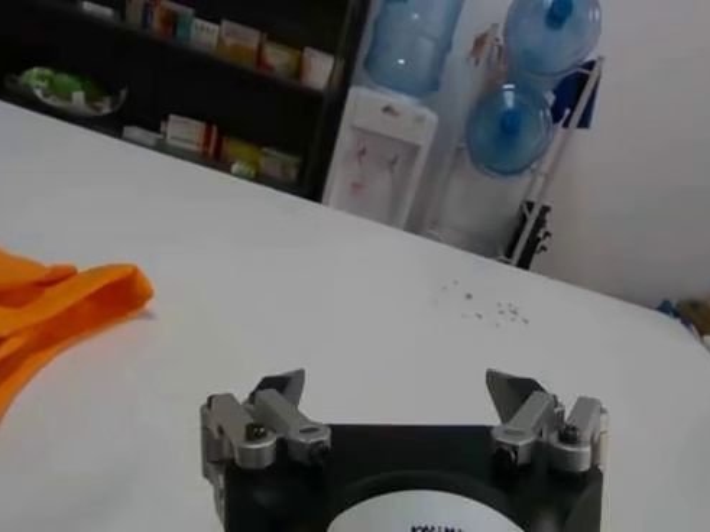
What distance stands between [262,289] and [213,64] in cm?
164.8

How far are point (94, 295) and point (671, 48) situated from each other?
6.554 ft

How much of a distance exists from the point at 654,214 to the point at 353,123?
1291 millimetres

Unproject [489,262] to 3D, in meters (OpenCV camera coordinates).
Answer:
(0.193, -0.005, 0.670)

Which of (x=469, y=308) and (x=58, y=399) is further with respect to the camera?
(x=469, y=308)

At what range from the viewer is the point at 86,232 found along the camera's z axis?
1.461ft

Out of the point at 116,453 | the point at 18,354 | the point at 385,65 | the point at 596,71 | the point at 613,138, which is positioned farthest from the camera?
the point at 613,138

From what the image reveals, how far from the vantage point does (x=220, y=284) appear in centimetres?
42.8

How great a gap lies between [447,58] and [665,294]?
136.8 cm

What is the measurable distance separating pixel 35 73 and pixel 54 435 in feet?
6.280

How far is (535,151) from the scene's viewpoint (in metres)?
1.421

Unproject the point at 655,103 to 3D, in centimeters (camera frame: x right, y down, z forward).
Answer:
(111.6, -60.3, 170.0)

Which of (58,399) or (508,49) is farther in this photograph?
(508,49)

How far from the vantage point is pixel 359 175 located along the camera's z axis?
1589 mm

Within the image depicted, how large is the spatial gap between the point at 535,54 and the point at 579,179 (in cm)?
68.3

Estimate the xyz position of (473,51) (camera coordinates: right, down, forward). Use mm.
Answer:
(378, -682, 1487)

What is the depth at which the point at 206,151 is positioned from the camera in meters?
1.870

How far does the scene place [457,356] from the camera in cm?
42.5

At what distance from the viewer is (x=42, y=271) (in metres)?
0.357

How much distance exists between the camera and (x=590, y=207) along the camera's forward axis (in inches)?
73.89

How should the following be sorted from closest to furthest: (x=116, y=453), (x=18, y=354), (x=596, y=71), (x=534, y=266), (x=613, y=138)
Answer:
(x=116, y=453) < (x=18, y=354) < (x=596, y=71) < (x=613, y=138) < (x=534, y=266)

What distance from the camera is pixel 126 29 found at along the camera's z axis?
162.7 centimetres

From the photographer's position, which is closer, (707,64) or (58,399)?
(58,399)
